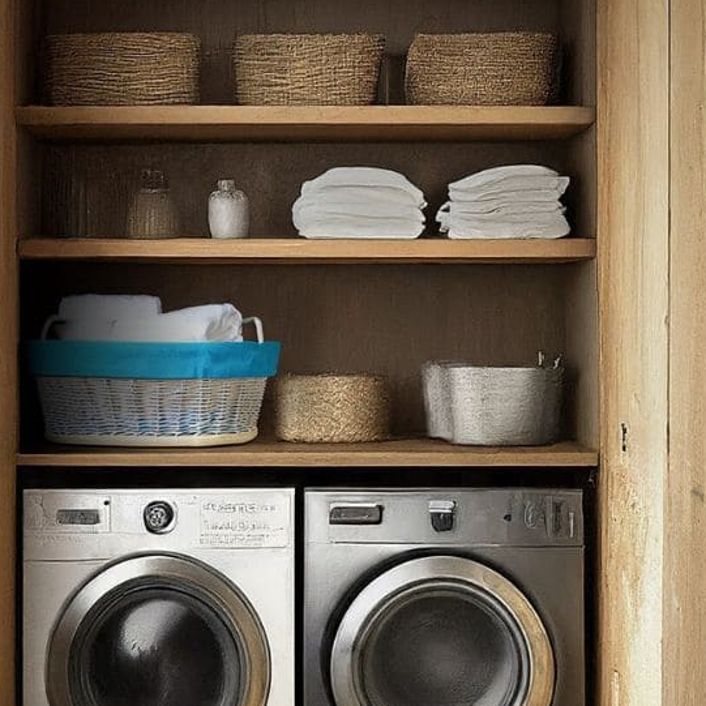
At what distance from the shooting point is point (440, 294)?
3604 mm

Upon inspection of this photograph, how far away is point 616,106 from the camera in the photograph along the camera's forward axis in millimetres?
3032

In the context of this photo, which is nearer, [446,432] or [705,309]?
[705,309]

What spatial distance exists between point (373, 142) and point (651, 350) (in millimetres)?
1137

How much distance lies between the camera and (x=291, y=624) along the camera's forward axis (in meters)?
3.08

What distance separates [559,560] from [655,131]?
98 cm

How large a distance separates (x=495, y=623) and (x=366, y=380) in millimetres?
644

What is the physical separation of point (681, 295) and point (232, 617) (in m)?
1.25

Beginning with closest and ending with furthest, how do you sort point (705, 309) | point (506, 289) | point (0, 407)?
1. point (705, 309)
2. point (0, 407)
3. point (506, 289)

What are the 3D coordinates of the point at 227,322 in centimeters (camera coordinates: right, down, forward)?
(-29, -7, 320)

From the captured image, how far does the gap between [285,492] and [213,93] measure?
113 cm

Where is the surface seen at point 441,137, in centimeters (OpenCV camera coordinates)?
(22, -54, 346)

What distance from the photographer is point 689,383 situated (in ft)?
8.01

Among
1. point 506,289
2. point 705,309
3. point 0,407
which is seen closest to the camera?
point 705,309

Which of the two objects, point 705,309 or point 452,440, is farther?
point 452,440

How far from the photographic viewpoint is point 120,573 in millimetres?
3045

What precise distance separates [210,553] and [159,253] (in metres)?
0.70

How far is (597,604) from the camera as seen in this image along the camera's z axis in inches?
124

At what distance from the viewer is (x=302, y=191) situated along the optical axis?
3.38 m

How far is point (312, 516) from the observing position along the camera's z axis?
3.09 meters

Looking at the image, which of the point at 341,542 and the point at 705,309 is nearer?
the point at 705,309

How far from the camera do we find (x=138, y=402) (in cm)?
313

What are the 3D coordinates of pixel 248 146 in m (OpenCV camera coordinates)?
(-0.27, -0.54, 3.58)
